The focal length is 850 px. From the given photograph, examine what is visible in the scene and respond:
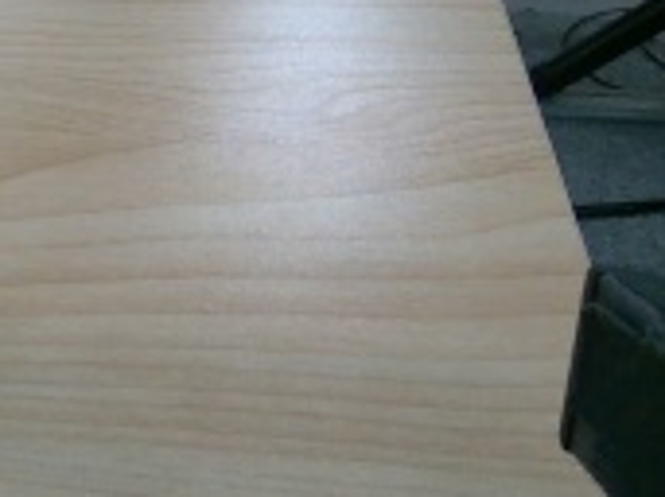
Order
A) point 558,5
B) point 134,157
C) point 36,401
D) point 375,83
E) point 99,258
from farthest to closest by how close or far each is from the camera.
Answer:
point 558,5, point 375,83, point 134,157, point 99,258, point 36,401

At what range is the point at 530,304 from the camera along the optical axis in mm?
174

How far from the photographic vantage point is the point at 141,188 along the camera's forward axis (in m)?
0.185

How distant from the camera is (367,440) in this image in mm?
145

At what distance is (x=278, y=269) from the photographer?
172 millimetres

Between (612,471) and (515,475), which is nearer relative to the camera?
(612,471)

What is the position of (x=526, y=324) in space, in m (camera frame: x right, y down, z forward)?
(0.036, 0.014, 0.171)

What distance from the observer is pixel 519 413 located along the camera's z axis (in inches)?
6.07

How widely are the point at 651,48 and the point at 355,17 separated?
165.5cm

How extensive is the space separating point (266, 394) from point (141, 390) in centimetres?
2.2

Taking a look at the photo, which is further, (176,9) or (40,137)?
(176,9)

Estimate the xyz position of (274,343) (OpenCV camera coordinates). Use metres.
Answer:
(-0.011, 0.018, 0.157)

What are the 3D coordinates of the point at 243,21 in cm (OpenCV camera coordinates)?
(-2.6, -6.5, 24.3)

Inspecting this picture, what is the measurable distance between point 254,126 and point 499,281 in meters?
0.069

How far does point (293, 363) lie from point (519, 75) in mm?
118

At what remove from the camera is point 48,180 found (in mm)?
182

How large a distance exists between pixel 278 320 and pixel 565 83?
4.633ft

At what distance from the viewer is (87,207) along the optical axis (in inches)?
6.99

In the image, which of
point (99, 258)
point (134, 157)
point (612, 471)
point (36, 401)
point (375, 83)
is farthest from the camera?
point (375, 83)

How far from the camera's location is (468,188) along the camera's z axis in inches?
7.83

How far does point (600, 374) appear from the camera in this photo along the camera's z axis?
3.68 inches

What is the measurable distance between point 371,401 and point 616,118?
1565 millimetres

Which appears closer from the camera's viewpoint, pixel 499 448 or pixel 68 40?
pixel 499 448
